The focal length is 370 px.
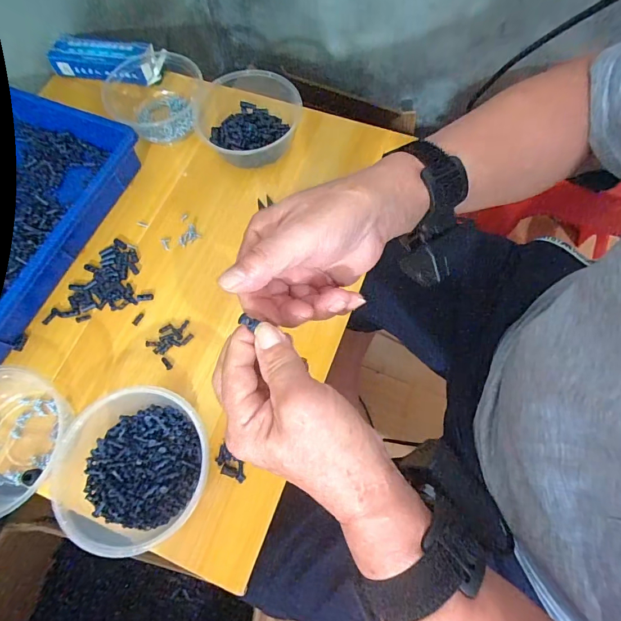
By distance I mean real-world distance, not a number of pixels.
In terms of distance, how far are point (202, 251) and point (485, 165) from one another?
0.337m

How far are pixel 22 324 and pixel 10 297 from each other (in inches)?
1.33

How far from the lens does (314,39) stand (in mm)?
799

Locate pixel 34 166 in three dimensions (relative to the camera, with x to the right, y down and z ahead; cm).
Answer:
(-38.0, -19.9, 51.6)

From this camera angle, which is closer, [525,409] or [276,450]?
[276,450]

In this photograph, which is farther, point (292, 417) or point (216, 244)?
point (216, 244)

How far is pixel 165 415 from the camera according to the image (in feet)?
1.288

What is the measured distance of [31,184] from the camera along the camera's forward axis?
1.664ft

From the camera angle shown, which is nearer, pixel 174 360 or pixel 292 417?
pixel 292 417

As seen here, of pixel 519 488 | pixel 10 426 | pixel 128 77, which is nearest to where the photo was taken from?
pixel 519 488

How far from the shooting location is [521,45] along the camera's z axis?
0.719 m

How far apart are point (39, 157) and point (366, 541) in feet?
2.020

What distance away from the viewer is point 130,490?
0.368 m

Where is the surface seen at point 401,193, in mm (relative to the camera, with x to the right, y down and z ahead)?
(62, -80, 255)

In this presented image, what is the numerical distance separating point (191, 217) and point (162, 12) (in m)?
0.636

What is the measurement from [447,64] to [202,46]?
559mm

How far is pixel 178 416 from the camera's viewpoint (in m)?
0.395

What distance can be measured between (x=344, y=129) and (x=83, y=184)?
0.371 meters

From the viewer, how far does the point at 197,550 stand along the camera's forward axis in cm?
36.8

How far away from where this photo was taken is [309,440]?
7.74 inches

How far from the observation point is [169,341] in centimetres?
44.1

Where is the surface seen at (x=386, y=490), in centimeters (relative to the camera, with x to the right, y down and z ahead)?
(4.1, 9.7, 20.2)

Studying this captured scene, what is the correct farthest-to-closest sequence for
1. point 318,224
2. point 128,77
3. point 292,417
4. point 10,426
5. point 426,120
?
1. point 426,120
2. point 128,77
3. point 10,426
4. point 318,224
5. point 292,417
